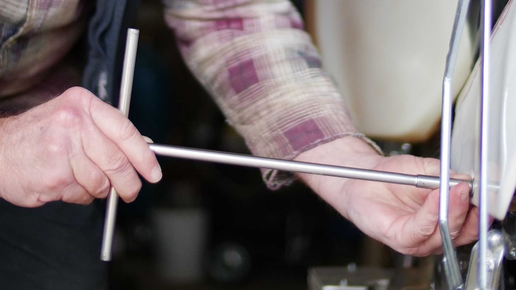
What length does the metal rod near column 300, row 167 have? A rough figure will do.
41 cm.
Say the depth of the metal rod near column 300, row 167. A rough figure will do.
Around 106 cm.
